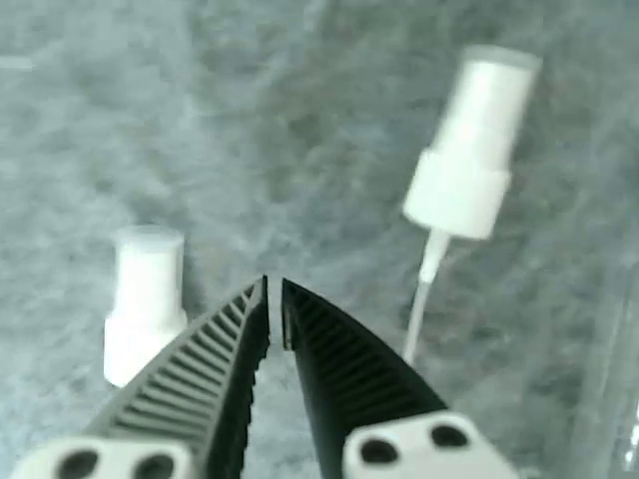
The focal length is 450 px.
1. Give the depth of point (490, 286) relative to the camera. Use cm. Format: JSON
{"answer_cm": 13.1}
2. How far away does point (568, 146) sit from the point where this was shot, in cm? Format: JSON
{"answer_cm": 11.7}
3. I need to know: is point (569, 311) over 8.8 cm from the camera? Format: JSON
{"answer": true}
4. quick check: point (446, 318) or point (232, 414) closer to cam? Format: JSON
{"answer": "point (232, 414)"}
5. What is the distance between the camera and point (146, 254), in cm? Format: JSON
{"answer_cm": 12.6}
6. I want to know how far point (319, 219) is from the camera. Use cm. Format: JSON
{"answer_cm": 12.3}
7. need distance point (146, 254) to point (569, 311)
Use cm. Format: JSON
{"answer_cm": 12.4}
